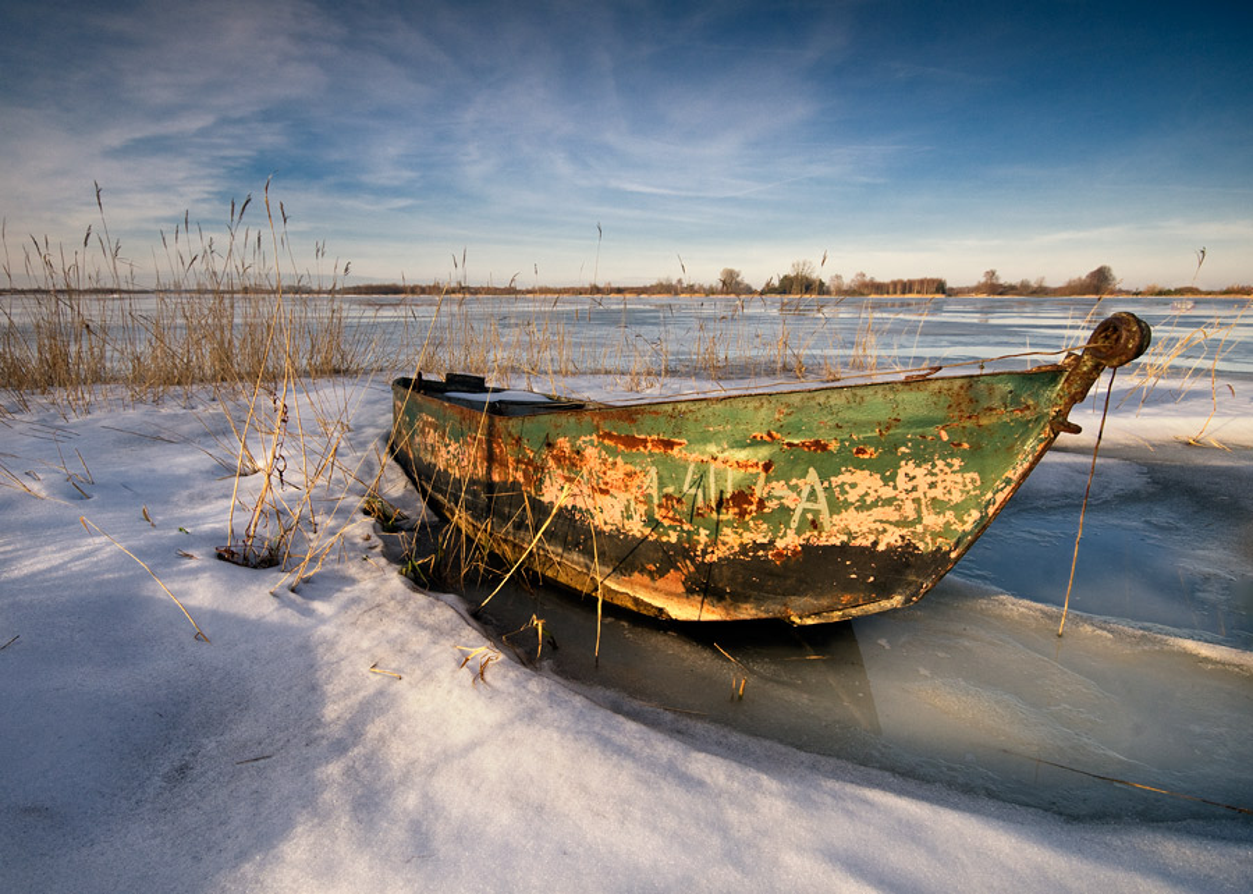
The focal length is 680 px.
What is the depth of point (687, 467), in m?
3.49
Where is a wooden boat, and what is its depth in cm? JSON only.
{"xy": [742, 481], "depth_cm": 337.3}
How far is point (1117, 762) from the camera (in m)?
2.88
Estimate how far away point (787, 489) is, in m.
3.29
